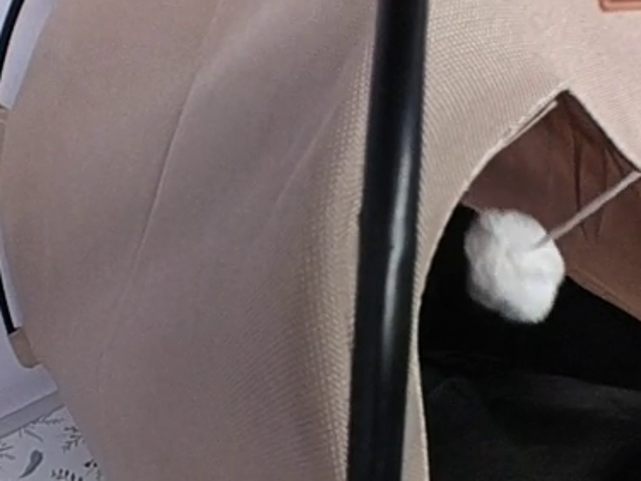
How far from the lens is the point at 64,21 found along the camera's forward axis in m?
0.216

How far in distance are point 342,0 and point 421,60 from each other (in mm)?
39

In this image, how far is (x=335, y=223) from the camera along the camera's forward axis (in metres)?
0.087

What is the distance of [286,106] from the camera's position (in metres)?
0.106

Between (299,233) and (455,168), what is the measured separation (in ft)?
0.098

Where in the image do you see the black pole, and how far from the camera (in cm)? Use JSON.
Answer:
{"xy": [394, 219], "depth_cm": 6.4}

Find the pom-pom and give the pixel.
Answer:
[513, 264]

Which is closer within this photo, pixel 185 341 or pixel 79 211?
pixel 185 341

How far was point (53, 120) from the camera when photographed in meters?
0.212

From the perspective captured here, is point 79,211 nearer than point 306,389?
No

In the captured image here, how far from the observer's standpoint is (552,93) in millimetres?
110

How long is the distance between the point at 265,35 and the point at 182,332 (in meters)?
0.067

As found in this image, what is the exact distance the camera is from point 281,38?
0.113m

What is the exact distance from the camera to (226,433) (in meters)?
0.112

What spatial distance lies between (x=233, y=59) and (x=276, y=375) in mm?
73

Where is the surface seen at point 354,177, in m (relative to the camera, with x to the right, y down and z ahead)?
(0.005, -0.009, 0.086)

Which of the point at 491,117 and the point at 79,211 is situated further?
the point at 79,211

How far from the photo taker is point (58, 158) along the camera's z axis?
0.204m

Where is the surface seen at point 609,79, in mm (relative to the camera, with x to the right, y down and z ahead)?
(66, -39, 121)
